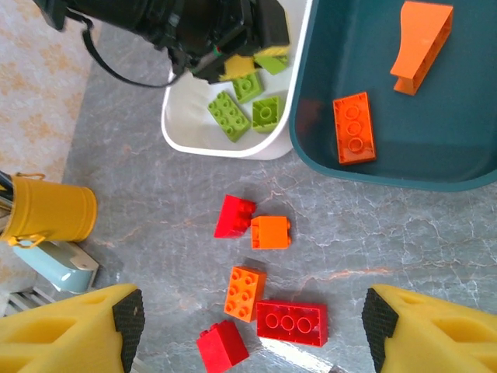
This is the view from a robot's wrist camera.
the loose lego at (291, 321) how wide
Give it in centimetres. 3.3cm
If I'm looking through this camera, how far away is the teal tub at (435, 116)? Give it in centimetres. 25.8cm
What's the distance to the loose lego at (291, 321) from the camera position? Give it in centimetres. 28.0cm
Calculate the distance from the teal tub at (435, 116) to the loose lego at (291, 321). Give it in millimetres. 221mm
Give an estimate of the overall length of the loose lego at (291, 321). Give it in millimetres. 67mm
